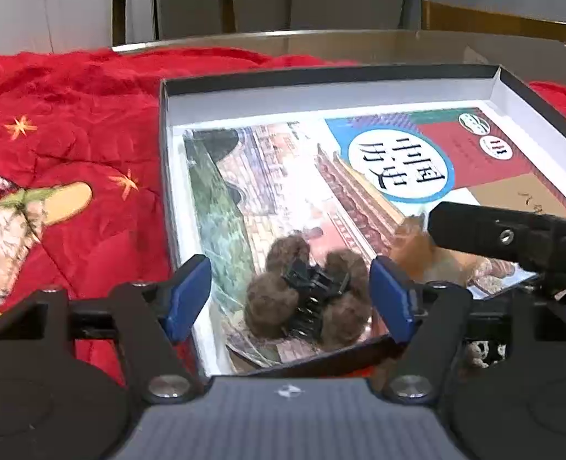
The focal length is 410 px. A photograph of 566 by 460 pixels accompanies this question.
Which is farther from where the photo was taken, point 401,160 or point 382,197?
point 401,160

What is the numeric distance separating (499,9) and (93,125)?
4.225 ft

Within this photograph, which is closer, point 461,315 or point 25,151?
point 461,315

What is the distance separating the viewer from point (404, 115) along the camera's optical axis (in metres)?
0.32

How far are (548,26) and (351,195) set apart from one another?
33.30 inches

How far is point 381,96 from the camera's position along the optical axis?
32.7 centimetres

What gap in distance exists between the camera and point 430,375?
0.216 ft

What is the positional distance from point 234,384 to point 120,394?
0.74 inches

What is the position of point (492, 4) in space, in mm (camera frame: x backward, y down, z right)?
(-1063, -711, 691)

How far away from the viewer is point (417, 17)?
4.626ft

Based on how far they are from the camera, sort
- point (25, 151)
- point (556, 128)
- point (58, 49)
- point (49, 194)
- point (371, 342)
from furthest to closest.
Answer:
point (58, 49) → point (556, 128) → point (25, 151) → point (49, 194) → point (371, 342)

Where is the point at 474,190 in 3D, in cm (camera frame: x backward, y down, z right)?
(-26.8, -2.5, 13.5)

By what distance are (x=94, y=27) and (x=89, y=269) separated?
63.37 inches

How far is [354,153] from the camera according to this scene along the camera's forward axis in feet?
0.93

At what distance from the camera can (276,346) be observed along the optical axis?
0.18 m

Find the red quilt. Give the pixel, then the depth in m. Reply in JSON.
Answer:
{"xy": [16, 130], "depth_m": 0.290}

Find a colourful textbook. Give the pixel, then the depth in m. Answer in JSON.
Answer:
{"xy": [401, 164], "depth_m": 0.281}

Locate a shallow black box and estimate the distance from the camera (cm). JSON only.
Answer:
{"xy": [336, 75], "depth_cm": 31.1}

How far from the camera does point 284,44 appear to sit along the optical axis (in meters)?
0.46

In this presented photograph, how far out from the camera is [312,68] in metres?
0.30
